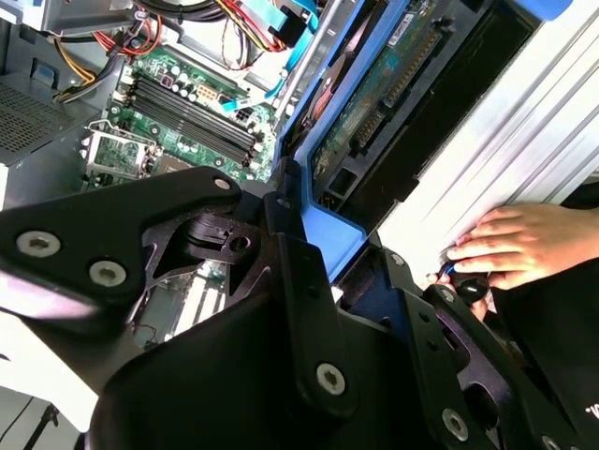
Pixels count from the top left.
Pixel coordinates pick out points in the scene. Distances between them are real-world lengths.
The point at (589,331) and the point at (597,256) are 4.6 in apart.
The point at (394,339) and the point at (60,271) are 2.9 in apart.
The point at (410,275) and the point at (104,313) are 3.6 in apart.
